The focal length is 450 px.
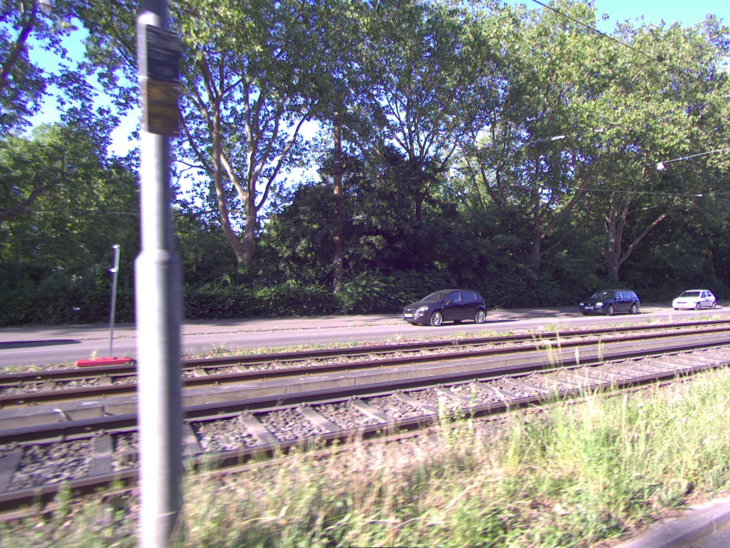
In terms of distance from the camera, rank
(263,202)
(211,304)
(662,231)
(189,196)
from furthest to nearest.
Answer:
(662,231) → (189,196) → (263,202) → (211,304)

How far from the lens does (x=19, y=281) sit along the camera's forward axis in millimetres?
18195

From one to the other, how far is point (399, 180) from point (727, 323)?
666 inches

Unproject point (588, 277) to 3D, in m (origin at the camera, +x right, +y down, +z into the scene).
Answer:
(16.68, 0.27, 32.83)

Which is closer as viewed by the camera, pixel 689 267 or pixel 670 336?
pixel 670 336

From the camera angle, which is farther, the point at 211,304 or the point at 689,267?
the point at 689,267

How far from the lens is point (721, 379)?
4829mm

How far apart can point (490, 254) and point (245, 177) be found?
1554 centimetres

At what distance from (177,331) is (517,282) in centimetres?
2137

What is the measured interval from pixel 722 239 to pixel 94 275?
207 feet

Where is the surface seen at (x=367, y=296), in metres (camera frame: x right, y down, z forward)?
(0.14, 1.14, 23.52)

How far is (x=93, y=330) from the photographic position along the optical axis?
1523 centimetres

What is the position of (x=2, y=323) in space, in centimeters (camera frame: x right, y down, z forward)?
(-1269, 167, 1624)

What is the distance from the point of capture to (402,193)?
26.0 meters

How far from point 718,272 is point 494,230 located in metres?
35.6

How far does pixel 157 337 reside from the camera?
13.8 metres

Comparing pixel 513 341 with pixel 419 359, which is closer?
pixel 419 359

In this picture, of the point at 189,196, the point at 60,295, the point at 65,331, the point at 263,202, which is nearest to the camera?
the point at 65,331

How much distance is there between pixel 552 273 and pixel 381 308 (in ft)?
61.6

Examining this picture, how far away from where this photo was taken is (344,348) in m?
9.02

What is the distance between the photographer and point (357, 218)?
22.0m

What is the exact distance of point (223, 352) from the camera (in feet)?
28.6

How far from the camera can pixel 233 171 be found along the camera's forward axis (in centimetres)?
2606
